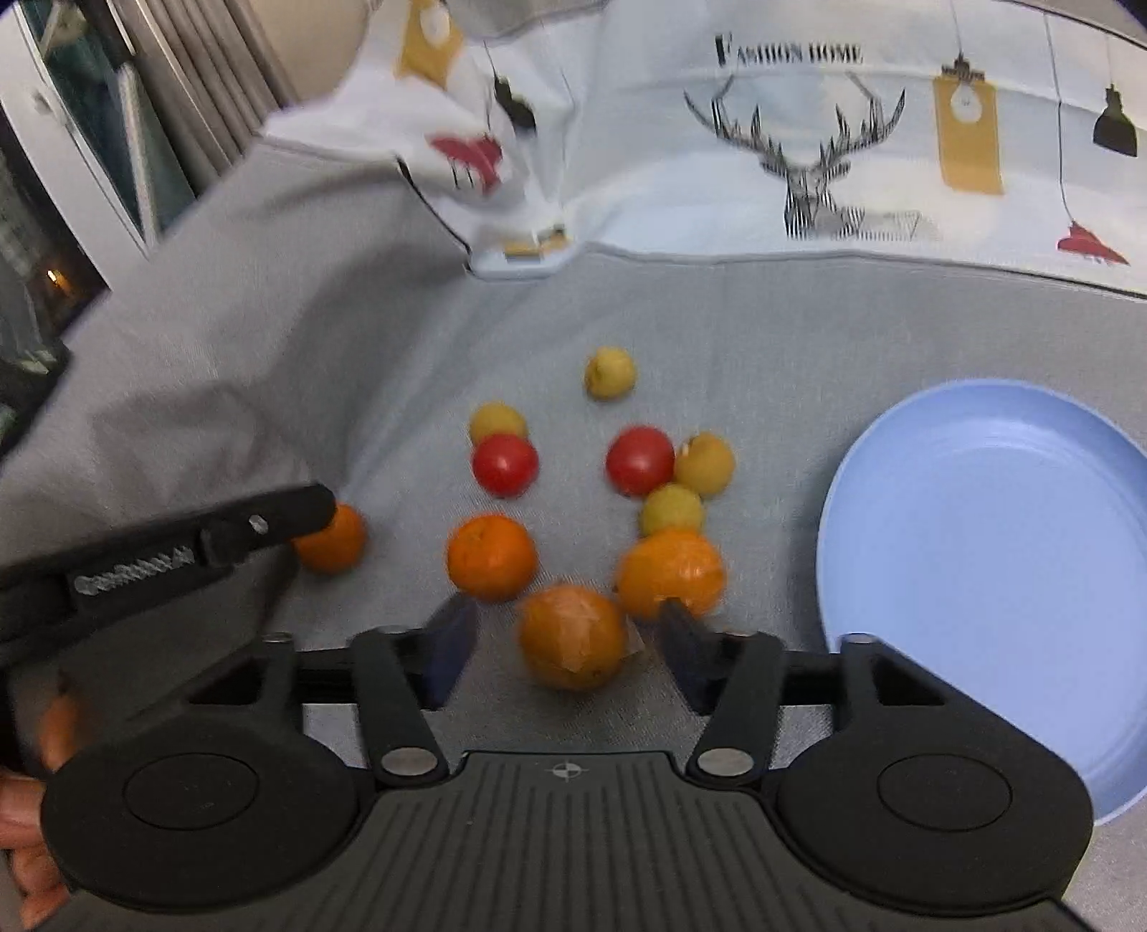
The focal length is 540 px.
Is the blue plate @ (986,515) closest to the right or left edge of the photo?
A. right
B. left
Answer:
A.
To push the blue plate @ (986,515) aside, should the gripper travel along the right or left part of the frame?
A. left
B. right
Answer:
B.
